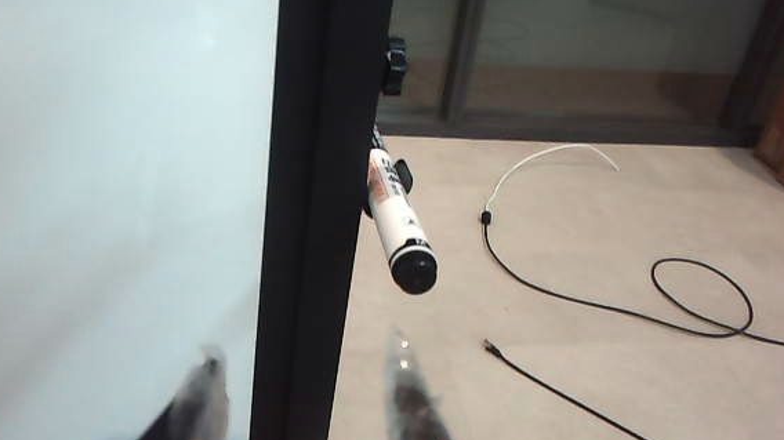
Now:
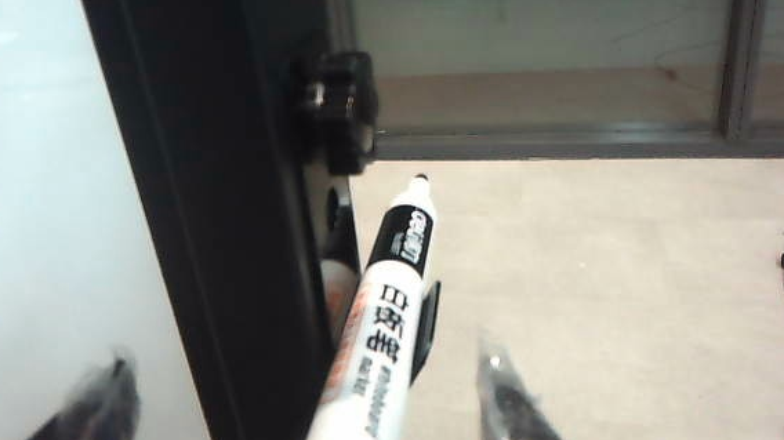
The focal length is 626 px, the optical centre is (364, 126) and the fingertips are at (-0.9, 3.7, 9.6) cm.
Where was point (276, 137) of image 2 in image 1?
[382, 74]
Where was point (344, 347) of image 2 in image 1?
[376, 181]
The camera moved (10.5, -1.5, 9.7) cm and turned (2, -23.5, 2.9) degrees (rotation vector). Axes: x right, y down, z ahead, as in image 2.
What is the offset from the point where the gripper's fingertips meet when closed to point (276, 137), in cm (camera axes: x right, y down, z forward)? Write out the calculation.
Match in image 1: (382, 74)
Lens distortion: small
Corrected for the turn = (382, 74) rotated by (-2, 23.5, -2.9) degrees = (655, 84)
Shift in x = 655 - 276 = 379 px
Pixels from centre = 655 - 364 = 291 px
Depth = (focal length · move right - pixels from centre · move ahead) / shift = (626 · 10.5 - 291 · 9.7) / 379 = (6573 - 2822.7) / 379 = 3750.3 / 379 = 9.9 cm
Right of the camera = (x - centre x) · depth / focal length = (276 - 364) · 9.9 / 626 = -1.4 cm
Down from the camera = (y - centre y) · depth / focal length = (137 - 126) · 9.9 / 626 = 0.2 cm
From the fingertips = (right, down, depth) - fingertips = (-1.4, 0.2, 9.9) - (-0.9, 3.7, 9.6) = (-0.5, -3.5, 0.3) cm
Between the fingers? no
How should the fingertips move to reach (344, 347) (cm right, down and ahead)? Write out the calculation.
Match in image 1: (376, 181)
Lens distortion: small
Corrected for the turn = (376, 181) rotated by (-2, 23.5, -2.9) degrees = (655, 202)
Shift in x = 655 - 344 = 311 px
Pixels from centre = 655 - 364 = 291 px
Depth = (focal length · move right - pixels from centre · move ahead) / shift = (626 · 10.5 - 291 · 9.7) / 311 = (6573 - 2822.7) / 311 = 3750.3 / 311 = 12.1 cm
Right of the camera = (x - centre x) · depth / focal length = (344 - 364) · 12.1 / 626 = -0.4 cm
Down from the camera = (y - centre y) · depth / focal length = (347 - 126) · 12.1 / 626 = 4.3 cm
From the fingertips = (right, down, depth) - fingertips = (-0.4, 4.3, 12.1) - (-0.9, 3.7, 9.6) = (0.5, 0.6, 2.5) cm
Between the fingers? no
